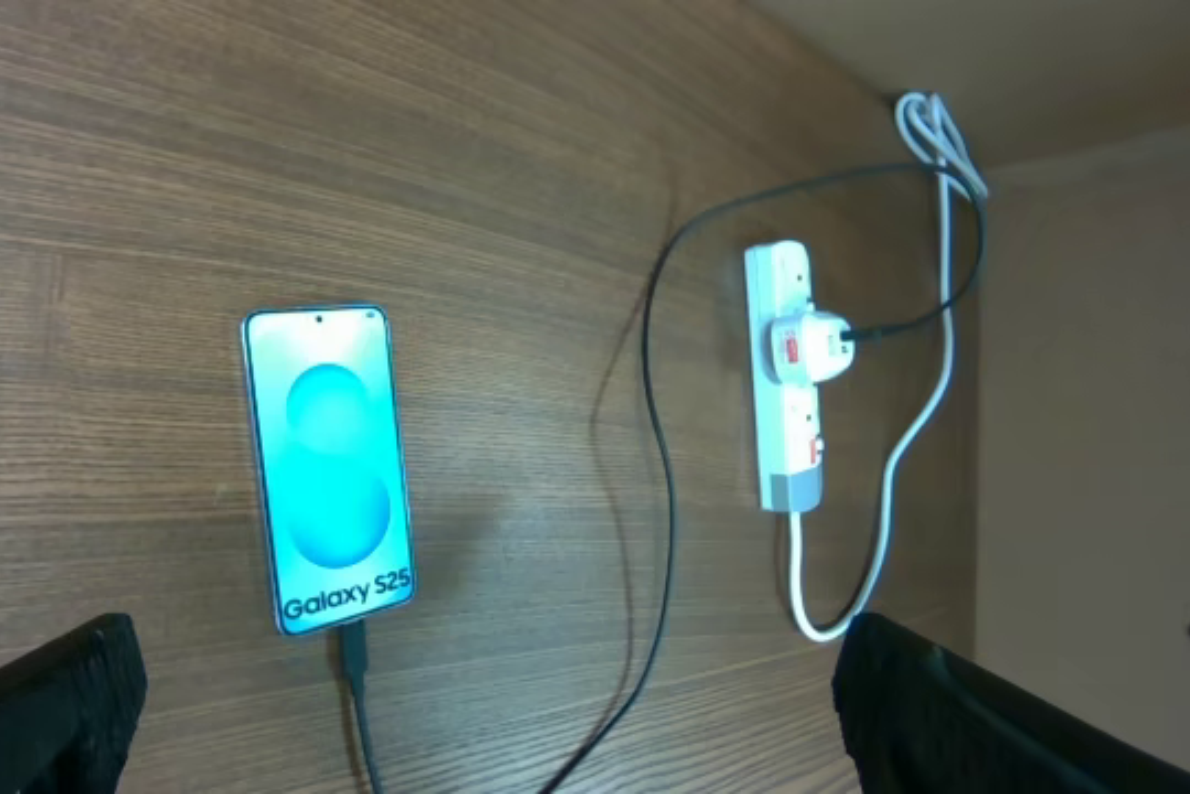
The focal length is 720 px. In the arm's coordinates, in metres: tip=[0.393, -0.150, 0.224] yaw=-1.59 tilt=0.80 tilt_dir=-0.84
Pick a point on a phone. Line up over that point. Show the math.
Phone: pixel (320, 367)
Going straight down, the gripper lands at: (135, 502)
Gap right in the image ≈ 0.075 m
Gap up in the image ≈ 0.059 m
Image right, in the arm's axes = (cos(yaw), sin(yaw)) = (cos(-1.59), sin(-1.59)) = (-0.019, -1.000)
Image up, in the arm's axes = (-sin(yaw), cos(yaw)) = (1.000, -0.019)
Move = gap right × image right + gap up × image up = 0.075 × (-0.019, -1.000) + 0.059 × (1.000, -0.019) = (0.058, -0.076) m
New position = tip + move = (0.393, -0.150) + (0.058, -0.076) = (0.451, -0.226) m
Length of the move = √(0.058² + (-0.076)²) = 0.096 m
Lined up already (within 0.02 m)? 0.096 ≥ 0.02, so no
